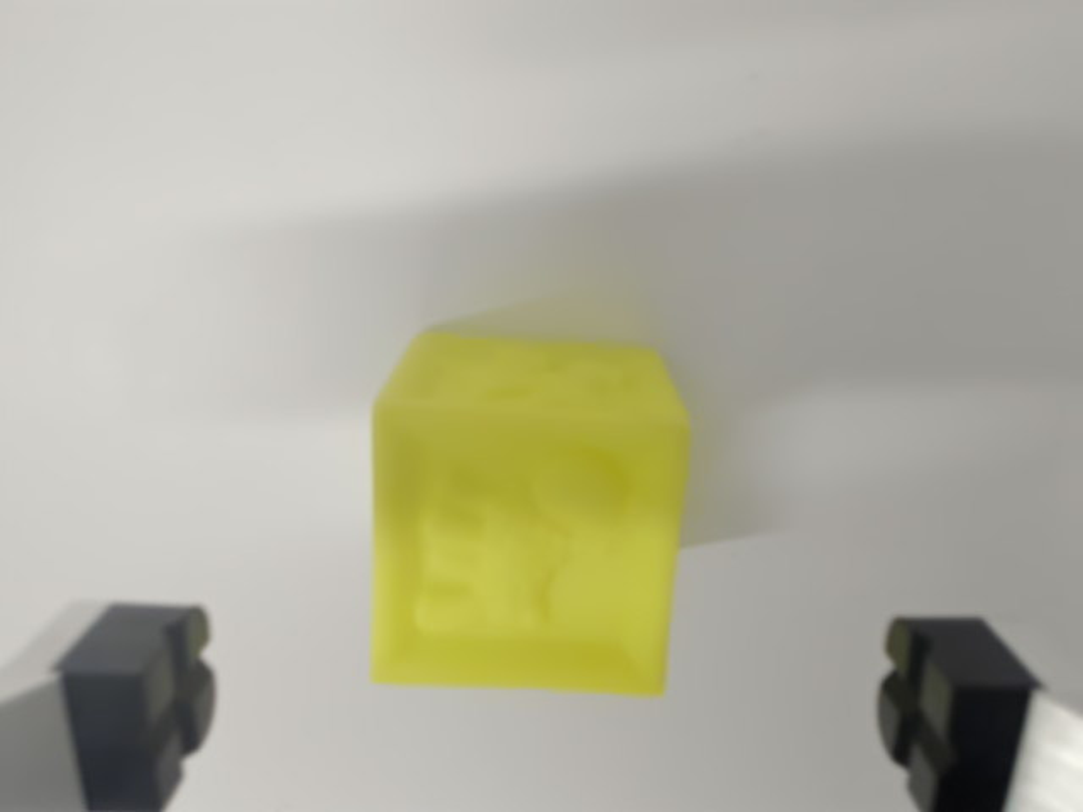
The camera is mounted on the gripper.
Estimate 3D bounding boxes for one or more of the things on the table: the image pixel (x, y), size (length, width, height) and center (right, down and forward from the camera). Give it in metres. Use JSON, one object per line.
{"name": "yellow cube", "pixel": [528, 496], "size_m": [0.054, 0.053, 0.053], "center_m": [-0.002, 0.017, 0.174]}

